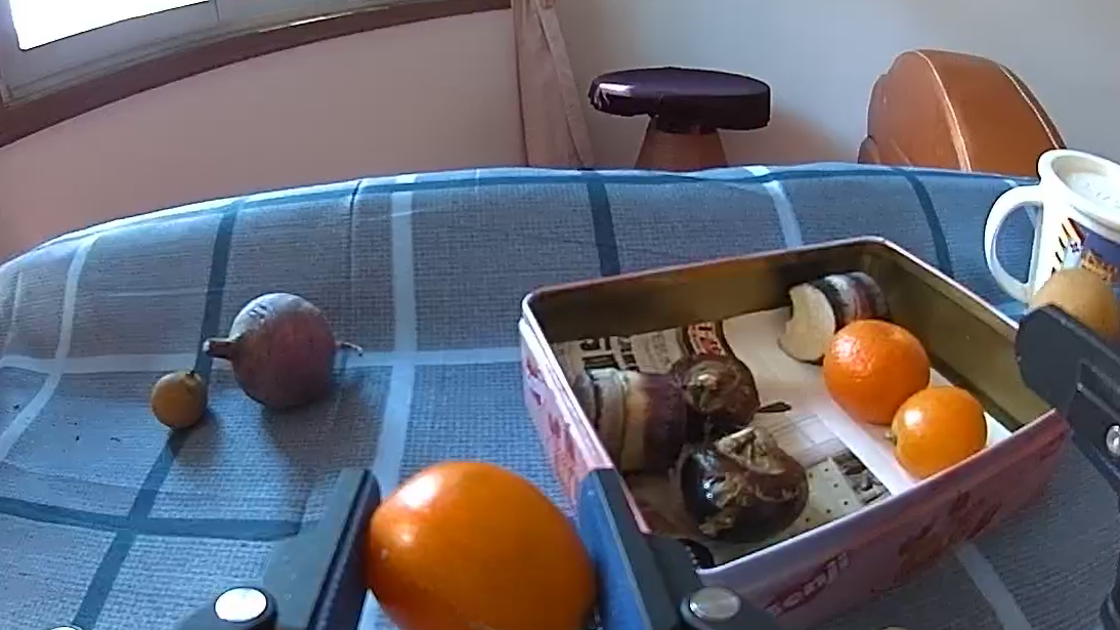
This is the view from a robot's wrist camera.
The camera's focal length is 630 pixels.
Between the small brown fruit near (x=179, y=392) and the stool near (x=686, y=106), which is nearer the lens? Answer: The small brown fruit
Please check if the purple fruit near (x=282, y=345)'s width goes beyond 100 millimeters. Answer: Nope
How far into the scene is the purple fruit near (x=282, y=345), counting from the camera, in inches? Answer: About 10.0 inches
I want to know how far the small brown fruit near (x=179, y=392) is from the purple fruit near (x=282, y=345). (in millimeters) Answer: About 59 millimeters
